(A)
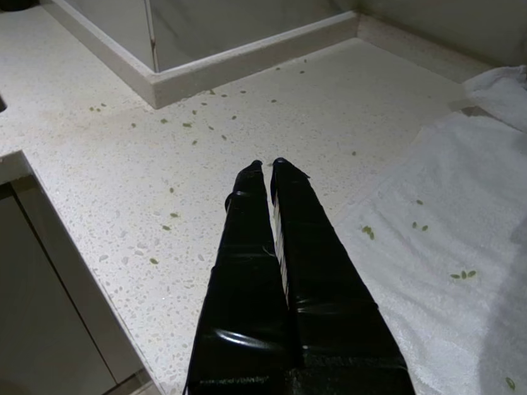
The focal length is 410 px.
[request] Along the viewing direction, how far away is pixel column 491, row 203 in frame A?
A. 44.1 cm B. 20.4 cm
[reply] A. 44.1 cm
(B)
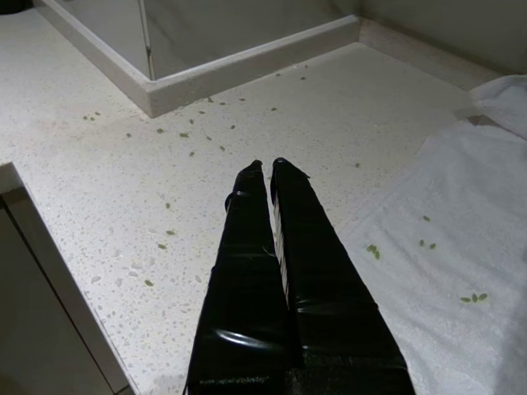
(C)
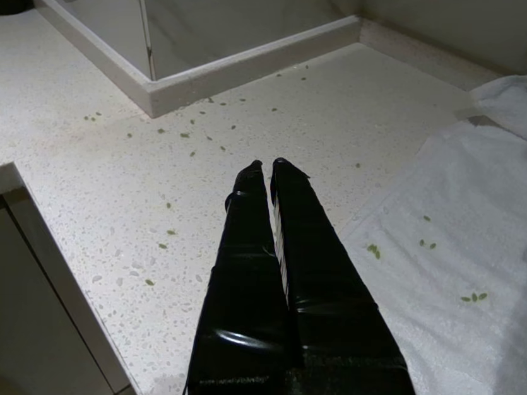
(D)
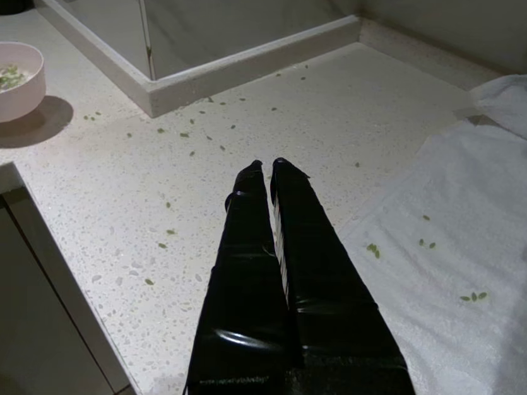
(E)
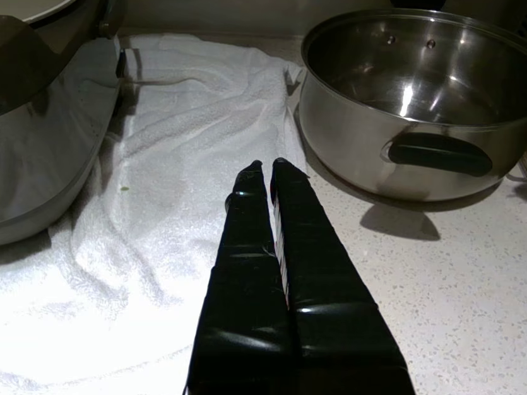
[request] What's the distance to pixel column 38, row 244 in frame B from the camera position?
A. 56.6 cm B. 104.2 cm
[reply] A. 56.6 cm
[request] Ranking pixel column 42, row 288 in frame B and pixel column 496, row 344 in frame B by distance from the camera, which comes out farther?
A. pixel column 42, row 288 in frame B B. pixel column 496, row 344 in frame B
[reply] A. pixel column 42, row 288 in frame B
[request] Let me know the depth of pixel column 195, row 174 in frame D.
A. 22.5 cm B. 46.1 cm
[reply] B. 46.1 cm
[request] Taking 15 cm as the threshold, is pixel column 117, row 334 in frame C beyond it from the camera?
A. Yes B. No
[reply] A. Yes
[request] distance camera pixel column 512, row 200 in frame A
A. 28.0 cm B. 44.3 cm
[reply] B. 44.3 cm
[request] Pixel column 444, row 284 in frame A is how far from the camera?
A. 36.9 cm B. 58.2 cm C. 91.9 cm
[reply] A. 36.9 cm
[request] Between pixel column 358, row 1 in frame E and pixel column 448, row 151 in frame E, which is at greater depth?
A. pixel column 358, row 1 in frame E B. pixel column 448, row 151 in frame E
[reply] A. pixel column 358, row 1 in frame E
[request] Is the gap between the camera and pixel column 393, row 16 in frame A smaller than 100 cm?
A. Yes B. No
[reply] A. Yes
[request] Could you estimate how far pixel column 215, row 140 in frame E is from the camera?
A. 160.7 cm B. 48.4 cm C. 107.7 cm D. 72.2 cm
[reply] B. 48.4 cm
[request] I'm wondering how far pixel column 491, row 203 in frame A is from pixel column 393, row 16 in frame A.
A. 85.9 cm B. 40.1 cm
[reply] B. 40.1 cm
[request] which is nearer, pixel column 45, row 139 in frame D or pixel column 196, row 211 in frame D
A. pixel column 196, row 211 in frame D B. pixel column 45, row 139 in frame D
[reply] A. pixel column 196, row 211 in frame D
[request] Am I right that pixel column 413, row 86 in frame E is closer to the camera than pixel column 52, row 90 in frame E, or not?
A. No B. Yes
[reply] A. No
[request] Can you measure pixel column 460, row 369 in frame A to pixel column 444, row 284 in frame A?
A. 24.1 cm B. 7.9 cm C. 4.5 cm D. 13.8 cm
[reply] B. 7.9 cm
